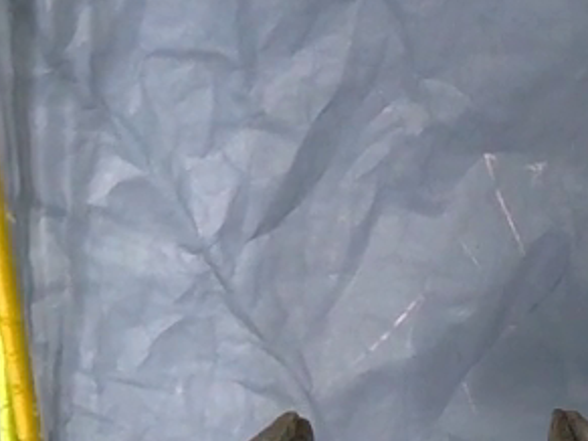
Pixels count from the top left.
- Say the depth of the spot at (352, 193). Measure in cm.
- 18.9 centimetres
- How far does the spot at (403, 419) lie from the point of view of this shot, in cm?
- 18.3 centimetres
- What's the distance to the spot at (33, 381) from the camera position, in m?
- 0.237 metres
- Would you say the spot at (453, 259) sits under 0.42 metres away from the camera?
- yes
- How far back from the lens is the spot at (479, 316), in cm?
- 17.3 centimetres
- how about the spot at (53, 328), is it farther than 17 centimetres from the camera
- yes
